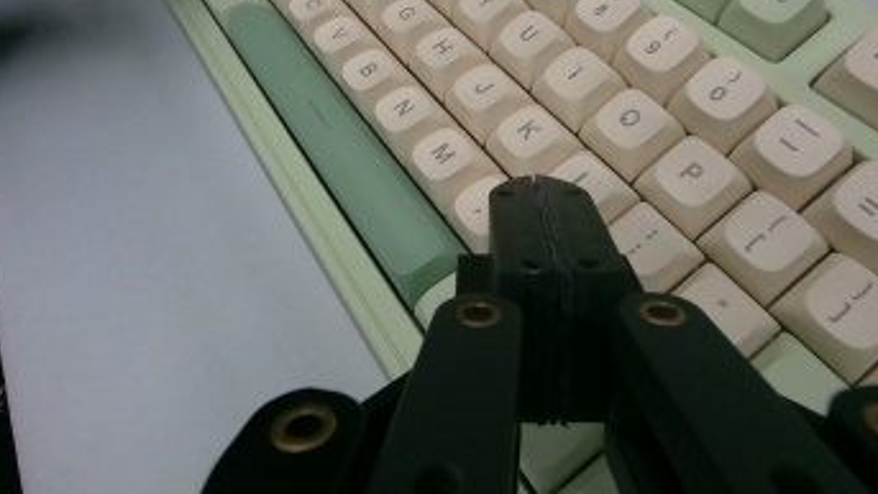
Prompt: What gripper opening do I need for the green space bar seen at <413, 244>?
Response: Just about 1.7 cm.

